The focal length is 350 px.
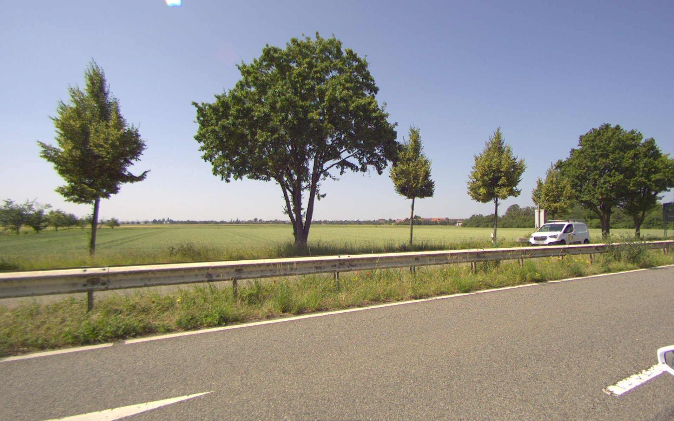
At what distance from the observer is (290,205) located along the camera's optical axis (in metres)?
21.5

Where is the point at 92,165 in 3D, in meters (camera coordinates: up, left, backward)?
(2.23, 12.02, -16.79)

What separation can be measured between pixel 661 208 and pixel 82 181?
6139cm

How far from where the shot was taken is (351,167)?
882 inches

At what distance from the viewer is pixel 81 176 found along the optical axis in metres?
17.5

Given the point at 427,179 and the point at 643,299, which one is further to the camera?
the point at 427,179

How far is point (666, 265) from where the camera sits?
11.1m

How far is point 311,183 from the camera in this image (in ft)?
67.7

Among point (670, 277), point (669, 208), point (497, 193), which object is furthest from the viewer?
point (669, 208)

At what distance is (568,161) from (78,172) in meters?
49.0

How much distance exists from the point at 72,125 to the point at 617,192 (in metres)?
50.5

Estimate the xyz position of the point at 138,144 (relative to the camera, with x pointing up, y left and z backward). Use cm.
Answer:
(352, 1079, -1857)

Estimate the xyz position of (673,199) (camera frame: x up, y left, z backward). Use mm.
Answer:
(1704, -42441, -43935)

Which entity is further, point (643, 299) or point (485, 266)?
point (485, 266)

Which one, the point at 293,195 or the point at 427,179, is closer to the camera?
the point at 293,195

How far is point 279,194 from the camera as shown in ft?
67.0

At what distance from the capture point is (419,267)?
26.7 ft

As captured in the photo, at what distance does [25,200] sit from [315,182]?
80.8 m

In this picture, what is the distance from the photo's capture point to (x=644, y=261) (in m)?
11.7

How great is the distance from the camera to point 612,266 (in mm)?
10516

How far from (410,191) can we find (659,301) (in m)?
20.6

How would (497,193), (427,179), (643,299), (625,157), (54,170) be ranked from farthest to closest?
(625,157) → (497,193) → (427,179) → (54,170) → (643,299)

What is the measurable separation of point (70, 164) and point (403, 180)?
20.0 m
